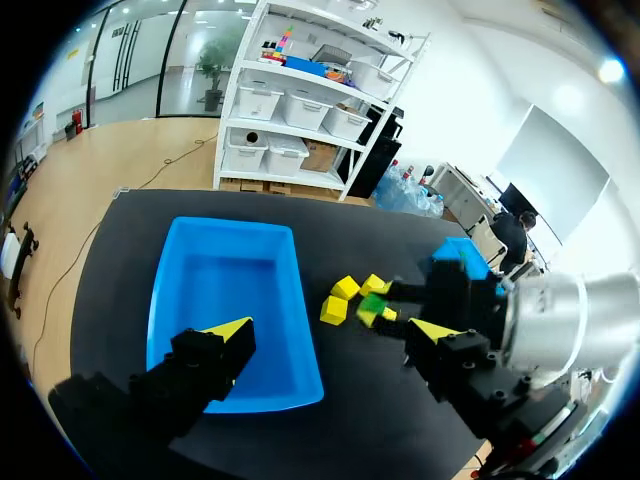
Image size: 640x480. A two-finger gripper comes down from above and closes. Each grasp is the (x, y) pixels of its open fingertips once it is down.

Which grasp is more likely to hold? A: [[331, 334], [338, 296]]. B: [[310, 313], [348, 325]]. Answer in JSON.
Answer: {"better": "B", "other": "blocked"}

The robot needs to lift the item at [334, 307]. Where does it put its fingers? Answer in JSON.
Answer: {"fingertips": [[314, 308], [346, 317]]}

